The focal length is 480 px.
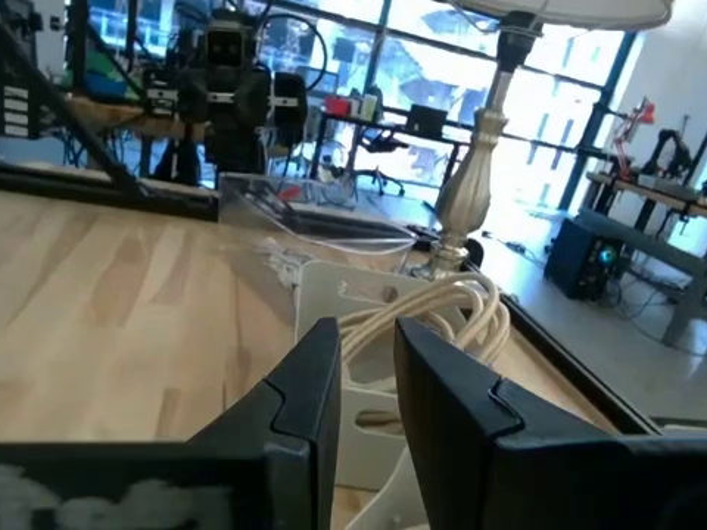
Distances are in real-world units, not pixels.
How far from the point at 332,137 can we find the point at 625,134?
2495 mm

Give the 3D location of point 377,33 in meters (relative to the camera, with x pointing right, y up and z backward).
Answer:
(0.218, 2.136, -4.403)

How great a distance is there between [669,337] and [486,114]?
3.357 m

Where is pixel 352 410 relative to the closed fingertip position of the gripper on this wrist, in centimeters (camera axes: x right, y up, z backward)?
(-0.6, -6.8, -17.5)

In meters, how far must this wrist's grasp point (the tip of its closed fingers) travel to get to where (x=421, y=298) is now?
0.281

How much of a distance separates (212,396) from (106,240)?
1.042ft

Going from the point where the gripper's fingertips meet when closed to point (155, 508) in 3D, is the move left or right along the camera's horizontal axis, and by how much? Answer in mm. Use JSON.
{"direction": "left", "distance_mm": 20}

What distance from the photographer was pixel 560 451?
51 mm

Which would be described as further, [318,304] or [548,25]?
[548,25]

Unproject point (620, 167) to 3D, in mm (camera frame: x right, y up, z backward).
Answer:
(2058, 757, -3777)

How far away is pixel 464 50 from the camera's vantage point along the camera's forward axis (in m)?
4.606

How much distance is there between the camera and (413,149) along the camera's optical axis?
15.517 ft

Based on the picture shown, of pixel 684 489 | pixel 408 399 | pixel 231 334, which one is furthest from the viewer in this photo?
pixel 231 334

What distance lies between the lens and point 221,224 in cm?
69.7

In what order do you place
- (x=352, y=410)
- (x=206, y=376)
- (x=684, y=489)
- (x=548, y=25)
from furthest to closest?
(x=548, y=25) > (x=206, y=376) > (x=352, y=410) > (x=684, y=489)

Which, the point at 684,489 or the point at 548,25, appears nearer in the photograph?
the point at 684,489

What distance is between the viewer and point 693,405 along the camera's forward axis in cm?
242.4

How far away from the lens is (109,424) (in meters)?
0.309

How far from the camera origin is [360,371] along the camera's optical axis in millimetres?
375

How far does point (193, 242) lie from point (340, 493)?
426 millimetres

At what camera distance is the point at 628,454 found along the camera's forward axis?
40 mm

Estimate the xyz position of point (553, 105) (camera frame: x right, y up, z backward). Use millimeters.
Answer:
(1886, 1517, -4614)

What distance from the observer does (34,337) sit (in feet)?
1.218

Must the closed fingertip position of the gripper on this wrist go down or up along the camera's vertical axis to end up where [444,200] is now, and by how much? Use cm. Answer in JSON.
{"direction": "up", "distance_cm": 9.4}

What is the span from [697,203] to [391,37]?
112.31 inches

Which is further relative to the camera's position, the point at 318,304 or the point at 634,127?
the point at 634,127

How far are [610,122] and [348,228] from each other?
4454 millimetres
